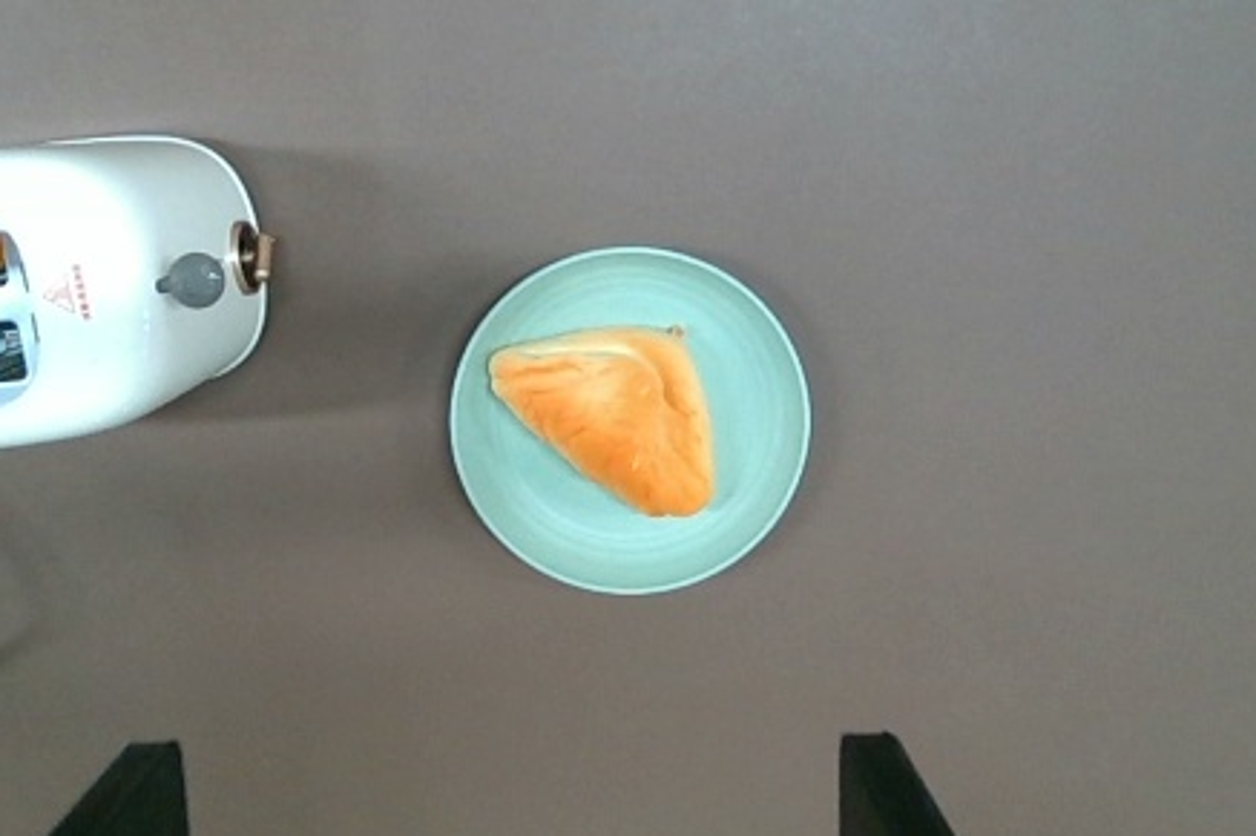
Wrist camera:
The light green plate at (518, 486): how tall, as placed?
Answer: 16 millimetres.
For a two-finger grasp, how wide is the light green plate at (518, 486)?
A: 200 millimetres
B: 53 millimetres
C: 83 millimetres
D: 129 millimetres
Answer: A
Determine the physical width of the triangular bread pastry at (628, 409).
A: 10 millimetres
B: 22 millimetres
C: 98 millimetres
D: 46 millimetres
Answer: C
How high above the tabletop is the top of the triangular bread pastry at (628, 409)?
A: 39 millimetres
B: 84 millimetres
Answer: A
